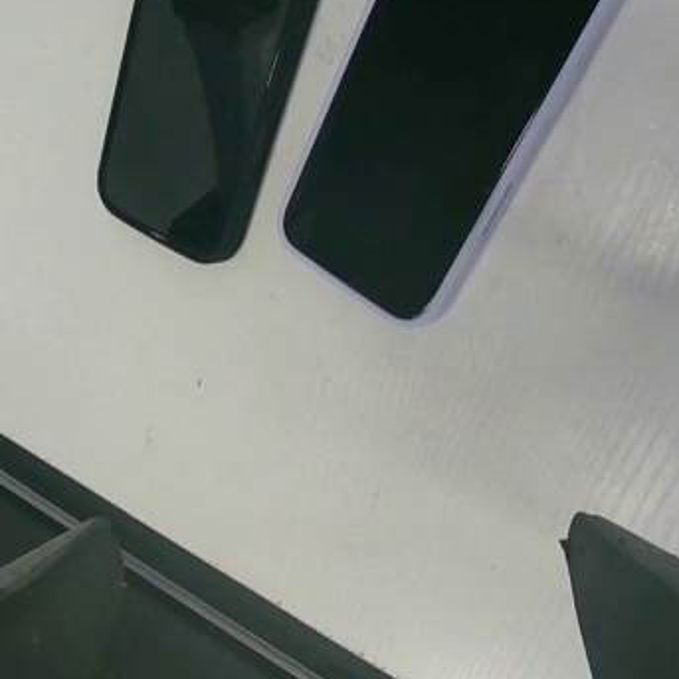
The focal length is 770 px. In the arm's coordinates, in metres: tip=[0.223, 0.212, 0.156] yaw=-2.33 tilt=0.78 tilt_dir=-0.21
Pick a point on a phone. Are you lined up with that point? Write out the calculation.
Phone: at (474, 44)
Where the gripper would land, going straight down: (539, 402)
Gap right in the picture ≈ -0.024 m
Gap up in the picture ≈ 0.117 m
Picture right, in the arm's axes = (cos(yaw), sin(yaw)) = (cos(-2.33), sin(-2.33)) = (-0.688, -0.725)
Picture up, in the arm's axes = (-sin(yaw), cos(yaw)) = (0.725, -0.688)
Move = gap right · picture right + gap up · picture up = -0.024 · (-0.688, -0.725) + 0.117 · (0.725, -0.688) = (0.101, -0.063) m
Target = tip + move = (0.223, 0.212) + (0.101, -0.063) = (0.324, 0.149) m
Distance to move = √(0.101² + (-0.063)²) = 0.119 m
Lined up (within 0.02 m)? 0.119 ≥ 0.02, so no
